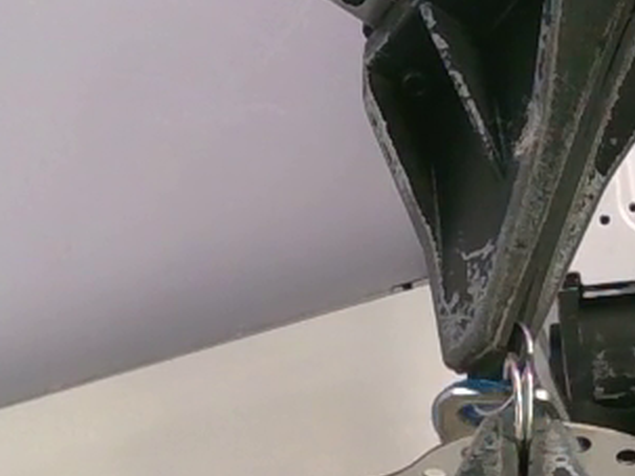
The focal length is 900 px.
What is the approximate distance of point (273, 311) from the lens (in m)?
0.894

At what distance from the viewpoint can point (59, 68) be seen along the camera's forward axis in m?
0.757

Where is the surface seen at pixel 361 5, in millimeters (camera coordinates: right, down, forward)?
(11, -53, 214)

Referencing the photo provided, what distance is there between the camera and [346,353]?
766mm

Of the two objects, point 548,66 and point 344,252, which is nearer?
point 548,66

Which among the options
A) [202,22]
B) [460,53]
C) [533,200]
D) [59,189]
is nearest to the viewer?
[533,200]

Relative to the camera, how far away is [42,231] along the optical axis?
0.831 meters

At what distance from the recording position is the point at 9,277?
0.855 metres

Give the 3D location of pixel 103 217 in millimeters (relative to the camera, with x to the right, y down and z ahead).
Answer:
(-173, -15, 829)

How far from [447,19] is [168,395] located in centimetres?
64.1

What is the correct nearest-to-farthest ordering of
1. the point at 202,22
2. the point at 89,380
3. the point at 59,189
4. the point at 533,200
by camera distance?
the point at 533,200
the point at 202,22
the point at 59,189
the point at 89,380

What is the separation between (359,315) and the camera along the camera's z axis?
799 mm

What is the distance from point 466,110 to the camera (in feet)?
0.637

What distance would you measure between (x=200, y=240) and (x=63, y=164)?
0.124m

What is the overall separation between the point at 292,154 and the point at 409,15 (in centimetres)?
60.7

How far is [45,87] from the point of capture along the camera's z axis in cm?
76.5

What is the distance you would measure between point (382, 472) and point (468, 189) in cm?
49.9

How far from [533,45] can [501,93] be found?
12mm

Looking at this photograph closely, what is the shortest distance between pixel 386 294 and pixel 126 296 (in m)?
0.233

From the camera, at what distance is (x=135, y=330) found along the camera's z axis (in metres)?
0.894

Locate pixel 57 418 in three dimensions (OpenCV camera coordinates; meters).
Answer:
(-0.210, 0.153, 0.810)

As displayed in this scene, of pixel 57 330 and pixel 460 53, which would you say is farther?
pixel 57 330

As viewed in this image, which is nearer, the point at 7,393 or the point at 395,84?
the point at 395,84
